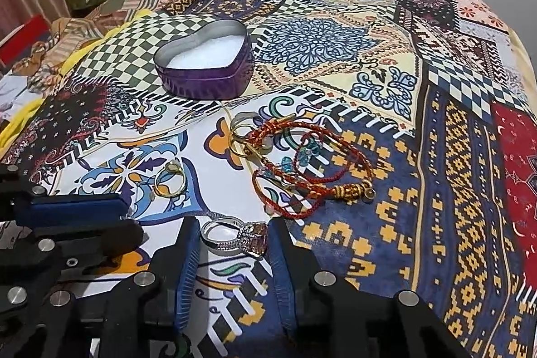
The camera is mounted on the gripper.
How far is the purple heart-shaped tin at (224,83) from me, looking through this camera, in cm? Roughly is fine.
The depth is 24 cm.

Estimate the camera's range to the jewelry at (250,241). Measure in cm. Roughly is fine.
Roughly 12 cm.

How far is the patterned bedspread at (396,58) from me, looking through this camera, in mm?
Maybe 200 mm.

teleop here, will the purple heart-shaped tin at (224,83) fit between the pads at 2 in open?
No

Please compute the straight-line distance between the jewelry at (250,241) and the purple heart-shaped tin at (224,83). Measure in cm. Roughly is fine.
Approximately 15 cm.

